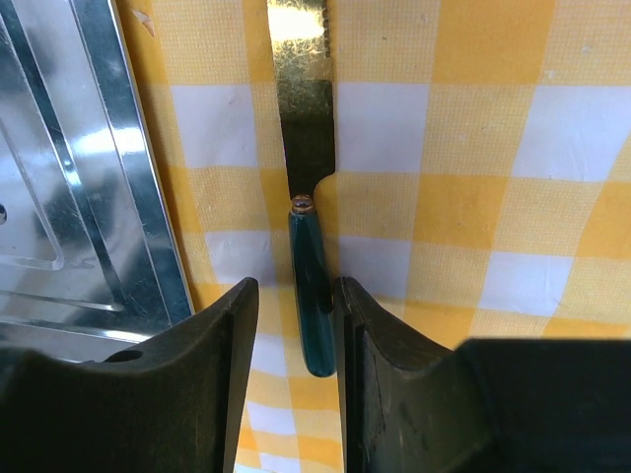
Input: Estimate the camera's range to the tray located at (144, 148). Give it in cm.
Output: 12.4 cm
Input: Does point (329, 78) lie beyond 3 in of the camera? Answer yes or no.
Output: Yes
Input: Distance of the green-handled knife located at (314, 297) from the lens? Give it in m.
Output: 0.144 m
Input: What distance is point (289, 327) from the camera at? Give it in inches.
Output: 6.5 in
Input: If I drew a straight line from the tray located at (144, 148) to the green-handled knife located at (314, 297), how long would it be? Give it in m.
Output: 0.077 m
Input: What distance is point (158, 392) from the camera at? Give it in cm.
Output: 5.1 cm
